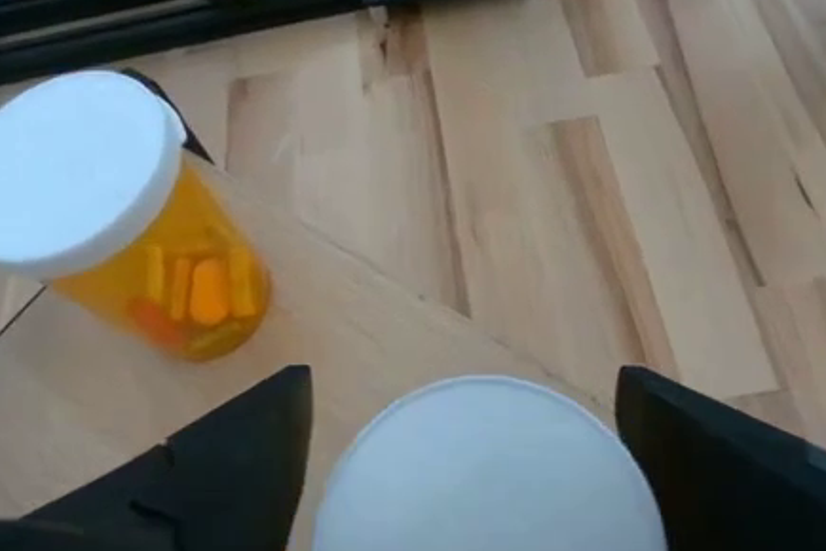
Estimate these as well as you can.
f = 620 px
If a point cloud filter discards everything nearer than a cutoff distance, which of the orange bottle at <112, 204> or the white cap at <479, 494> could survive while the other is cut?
the orange bottle
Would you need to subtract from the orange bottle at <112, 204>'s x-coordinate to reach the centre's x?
no
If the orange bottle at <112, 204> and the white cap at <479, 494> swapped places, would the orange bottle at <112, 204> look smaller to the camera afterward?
no
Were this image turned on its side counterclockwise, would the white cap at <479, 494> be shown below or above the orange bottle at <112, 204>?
above
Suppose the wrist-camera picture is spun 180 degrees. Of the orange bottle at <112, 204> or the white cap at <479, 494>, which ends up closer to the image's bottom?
the orange bottle
